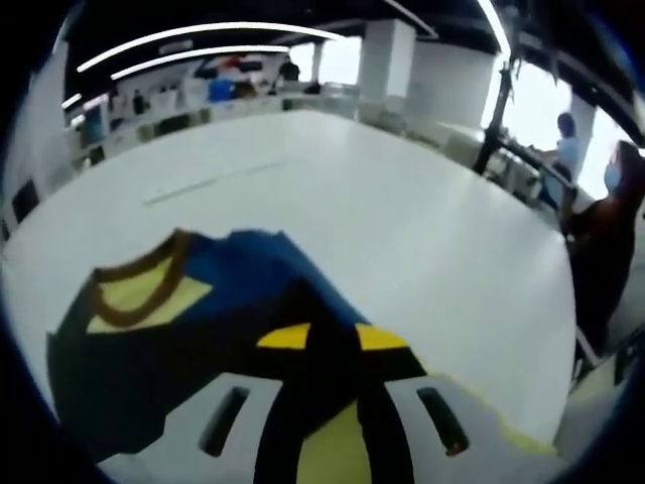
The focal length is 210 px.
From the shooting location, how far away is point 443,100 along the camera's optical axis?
3.32 meters

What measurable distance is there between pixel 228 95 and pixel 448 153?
2.30 meters

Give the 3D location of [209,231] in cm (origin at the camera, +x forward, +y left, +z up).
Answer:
(21.6, 13.7, 0.5)

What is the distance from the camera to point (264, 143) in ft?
1.53

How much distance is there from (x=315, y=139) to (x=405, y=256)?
1.390 ft

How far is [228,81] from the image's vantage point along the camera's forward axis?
1591 millimetres

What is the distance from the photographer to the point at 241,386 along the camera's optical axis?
0.05 meters

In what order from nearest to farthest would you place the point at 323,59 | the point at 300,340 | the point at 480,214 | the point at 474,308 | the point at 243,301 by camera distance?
the point at 300,340, the point at 243,301, the point at 474,308, the point at 480,214, the point at 323,59

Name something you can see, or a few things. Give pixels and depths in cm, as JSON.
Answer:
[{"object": "white desk", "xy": [403, 212], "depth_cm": 28.3}]

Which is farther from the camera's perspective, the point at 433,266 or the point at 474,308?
the point at 433,266

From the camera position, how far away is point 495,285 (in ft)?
0.62

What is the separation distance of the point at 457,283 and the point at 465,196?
25.1 centimetres

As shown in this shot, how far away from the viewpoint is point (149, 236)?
7.70 inches

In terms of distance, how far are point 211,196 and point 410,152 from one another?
1.634ft

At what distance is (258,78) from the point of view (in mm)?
3911

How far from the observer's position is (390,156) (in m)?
0.47

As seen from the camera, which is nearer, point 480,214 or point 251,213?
point 251,213

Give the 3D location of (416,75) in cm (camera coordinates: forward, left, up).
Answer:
(340.6, -187.7, 348.7)
